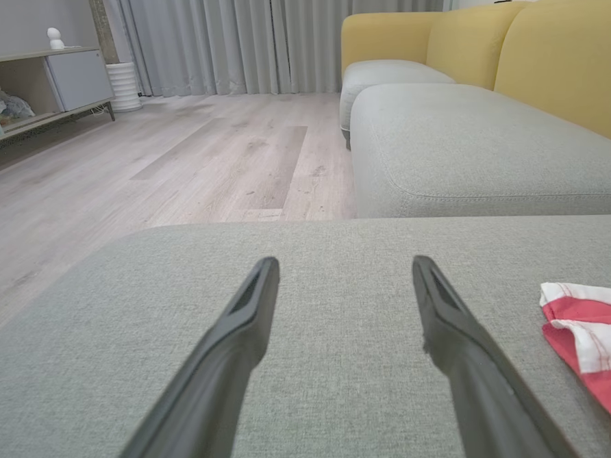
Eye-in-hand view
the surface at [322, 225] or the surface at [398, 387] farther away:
The surface at [322, 225]
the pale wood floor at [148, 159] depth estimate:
182 cm
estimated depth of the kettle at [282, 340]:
Not in the image
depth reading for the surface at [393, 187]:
56 cm
